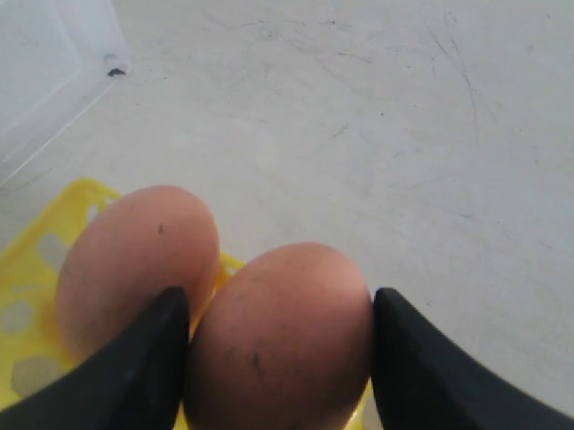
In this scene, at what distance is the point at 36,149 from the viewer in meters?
0.217

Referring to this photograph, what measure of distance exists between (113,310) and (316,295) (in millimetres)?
50

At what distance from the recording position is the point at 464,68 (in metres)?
0.260

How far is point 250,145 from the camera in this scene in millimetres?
227

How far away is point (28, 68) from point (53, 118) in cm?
3.0

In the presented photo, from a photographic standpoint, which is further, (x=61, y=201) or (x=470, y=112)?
(x=470, y=112)

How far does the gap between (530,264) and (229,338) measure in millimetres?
163

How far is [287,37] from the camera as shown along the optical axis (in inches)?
10.30

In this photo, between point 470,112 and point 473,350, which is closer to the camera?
point 473,350

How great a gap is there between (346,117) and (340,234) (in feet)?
0.218

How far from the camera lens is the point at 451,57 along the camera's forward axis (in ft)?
0.866

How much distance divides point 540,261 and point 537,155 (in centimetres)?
5.9

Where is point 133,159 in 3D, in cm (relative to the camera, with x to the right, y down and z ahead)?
(-7.2, -2.6, 21.9)

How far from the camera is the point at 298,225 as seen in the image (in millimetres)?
210

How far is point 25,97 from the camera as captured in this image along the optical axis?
0.206m

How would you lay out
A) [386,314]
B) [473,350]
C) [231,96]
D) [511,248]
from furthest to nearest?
[231,96] > [511,248] > [473,350] > [386,314]

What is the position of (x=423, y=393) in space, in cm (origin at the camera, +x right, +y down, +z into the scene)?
(2.4, 3.1, 8.4)

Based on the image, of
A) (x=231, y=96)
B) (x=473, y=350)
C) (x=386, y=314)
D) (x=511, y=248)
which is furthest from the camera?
(x=231, y=96)

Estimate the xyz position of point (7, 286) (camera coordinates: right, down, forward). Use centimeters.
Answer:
(-11.1, 2.8, 18.6)

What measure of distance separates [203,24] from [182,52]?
0.024 m

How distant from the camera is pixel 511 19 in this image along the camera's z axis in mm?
282

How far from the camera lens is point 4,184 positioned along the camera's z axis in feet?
0.680

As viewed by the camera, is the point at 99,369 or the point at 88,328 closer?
the point at 99,369
